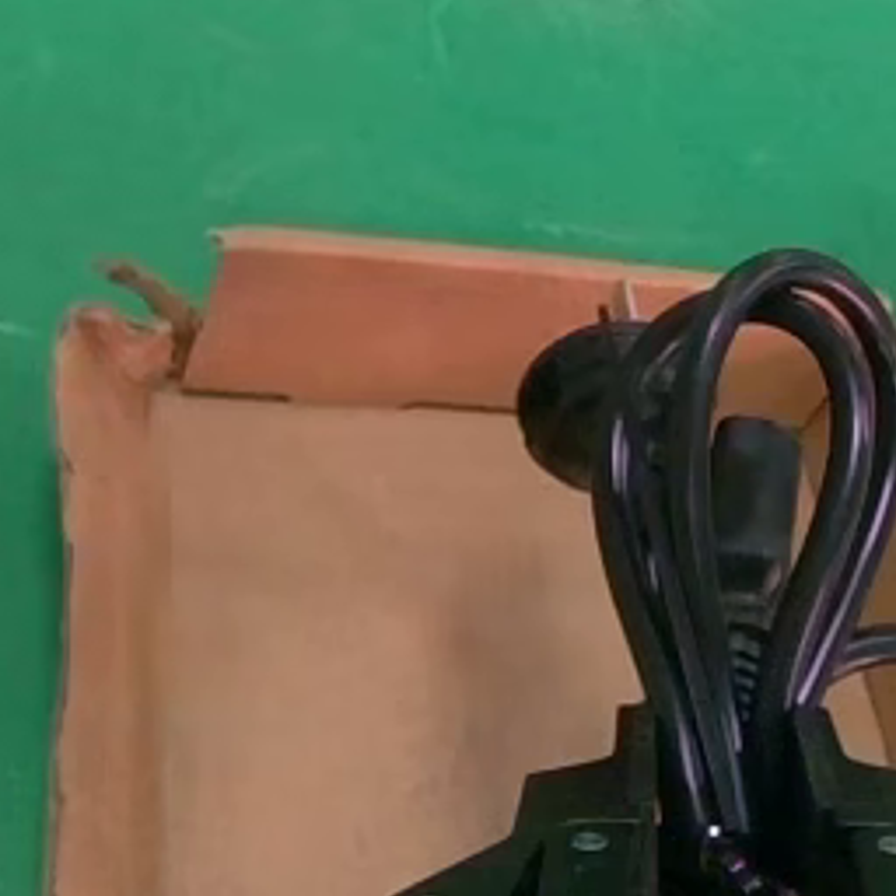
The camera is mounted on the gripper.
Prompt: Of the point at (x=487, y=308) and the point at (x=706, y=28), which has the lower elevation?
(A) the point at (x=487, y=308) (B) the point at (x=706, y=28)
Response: B

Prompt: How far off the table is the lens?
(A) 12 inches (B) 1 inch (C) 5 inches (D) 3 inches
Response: A

